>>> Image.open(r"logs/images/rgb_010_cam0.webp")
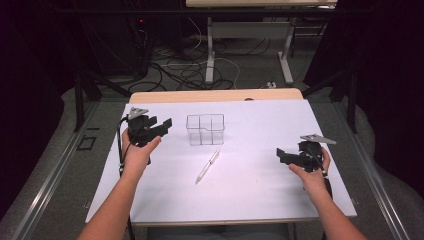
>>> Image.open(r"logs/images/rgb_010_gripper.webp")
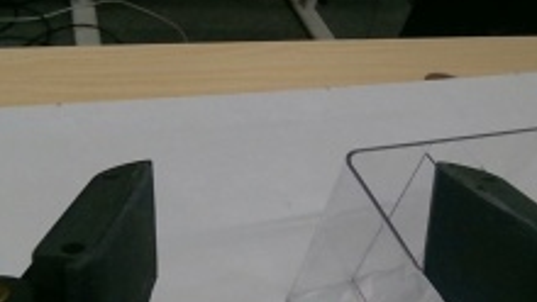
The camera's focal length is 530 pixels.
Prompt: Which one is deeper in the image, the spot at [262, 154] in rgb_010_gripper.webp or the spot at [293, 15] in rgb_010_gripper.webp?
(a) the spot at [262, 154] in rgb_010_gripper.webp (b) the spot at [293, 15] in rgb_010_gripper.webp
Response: (b) the spot at [293, 15] in rgb_010_gripper.webp

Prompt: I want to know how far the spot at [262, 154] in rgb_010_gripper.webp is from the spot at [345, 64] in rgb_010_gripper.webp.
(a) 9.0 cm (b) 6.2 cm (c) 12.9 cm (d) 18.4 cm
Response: (d) 18.4 cm

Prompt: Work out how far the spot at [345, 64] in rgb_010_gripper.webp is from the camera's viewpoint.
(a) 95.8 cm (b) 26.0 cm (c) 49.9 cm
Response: (c) 49.9 cm

